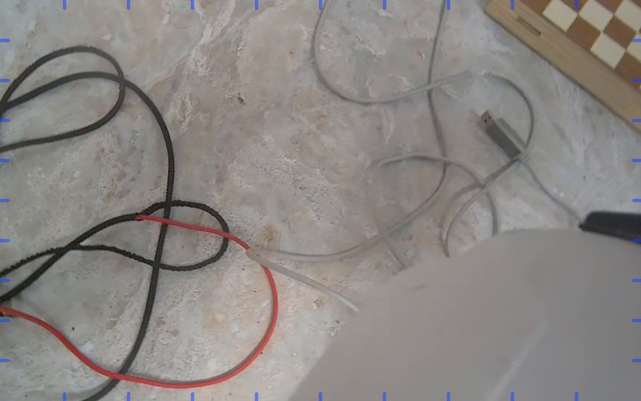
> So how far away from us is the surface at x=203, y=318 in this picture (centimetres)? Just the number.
27.3
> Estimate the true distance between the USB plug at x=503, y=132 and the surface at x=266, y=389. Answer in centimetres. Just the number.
28.5
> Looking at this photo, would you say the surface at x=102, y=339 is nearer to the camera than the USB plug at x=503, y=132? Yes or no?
yes
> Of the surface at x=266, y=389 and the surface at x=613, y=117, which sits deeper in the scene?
surface at x=613, y=117
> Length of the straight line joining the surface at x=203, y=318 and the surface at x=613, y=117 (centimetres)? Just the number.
41.9
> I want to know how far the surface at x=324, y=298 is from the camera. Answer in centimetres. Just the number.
30.0
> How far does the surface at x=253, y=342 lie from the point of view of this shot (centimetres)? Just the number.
27.7
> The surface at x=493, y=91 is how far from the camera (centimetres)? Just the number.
39.9
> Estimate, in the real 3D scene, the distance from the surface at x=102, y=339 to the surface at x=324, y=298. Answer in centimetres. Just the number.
16.7
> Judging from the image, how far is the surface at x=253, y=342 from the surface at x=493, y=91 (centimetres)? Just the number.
31.0
